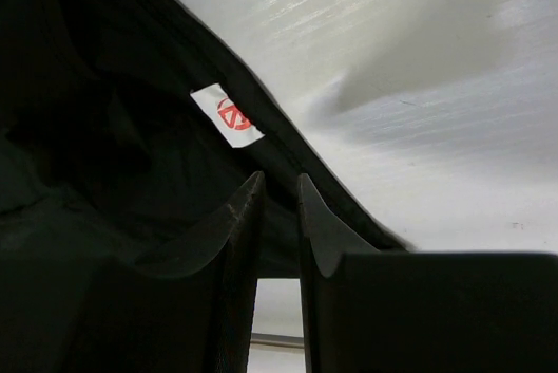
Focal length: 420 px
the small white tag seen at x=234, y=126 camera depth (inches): 7.0
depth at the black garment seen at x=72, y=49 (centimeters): 18.0
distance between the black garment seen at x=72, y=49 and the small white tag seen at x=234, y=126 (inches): 3.1
